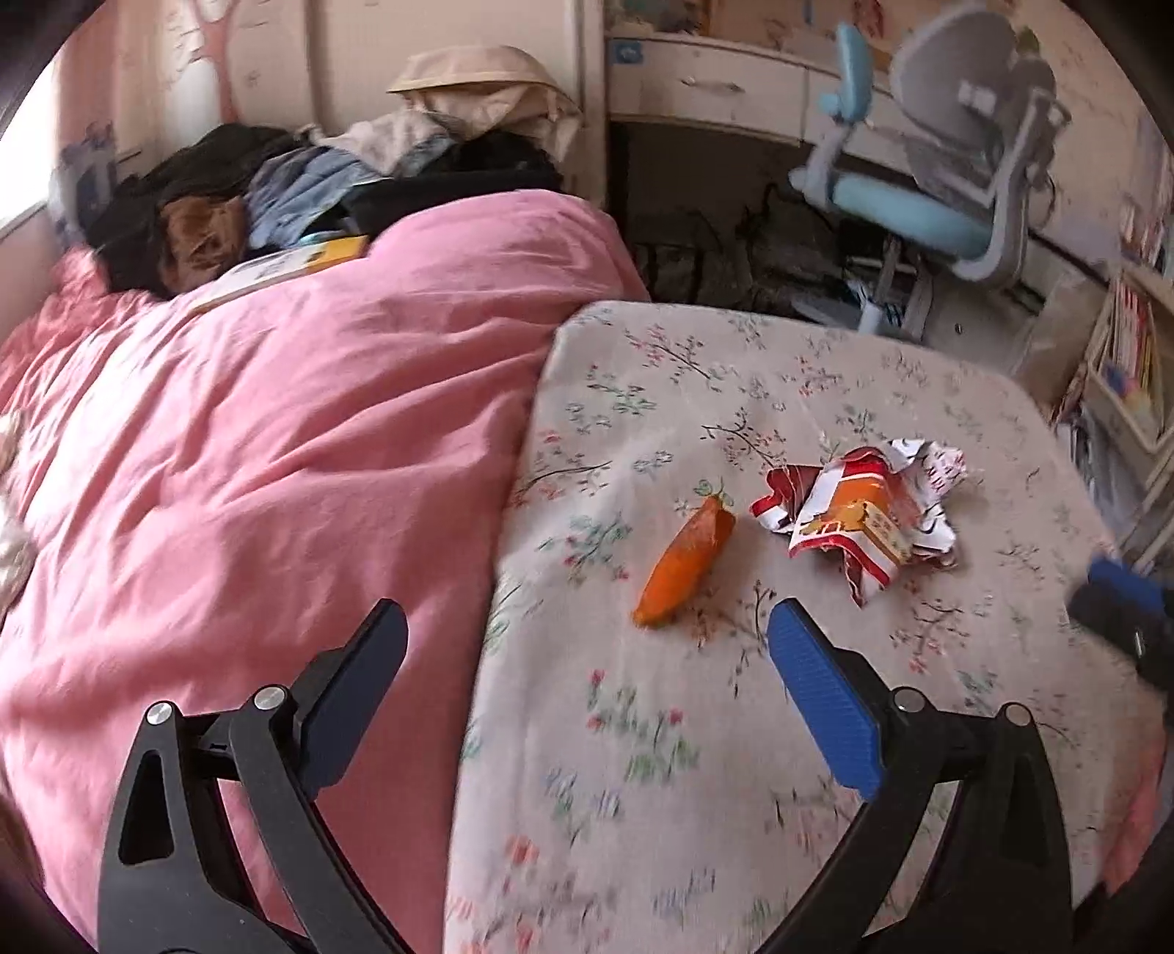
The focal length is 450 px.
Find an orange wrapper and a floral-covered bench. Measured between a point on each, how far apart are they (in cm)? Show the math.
Orange wrapper: pixel (687, 562), depth ≈ 17.8 cm
Floral-covered bench: pixel (734, 734), depth ≈ 14.1 cm
Difference across the image ≈ 6.2 cm
Depth difference = 17.8 - 14.1 = 3.7 cm
Total distance = sqrt(difference across the image^2 + depth difference^2) = sqrt(6.2^2 + 3.7^2) = 7.2 cm
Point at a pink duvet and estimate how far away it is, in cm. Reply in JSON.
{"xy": [257, 478], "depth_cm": 17.4}
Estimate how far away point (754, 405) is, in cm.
27.1
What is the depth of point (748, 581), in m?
0.188
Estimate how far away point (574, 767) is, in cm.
13.3
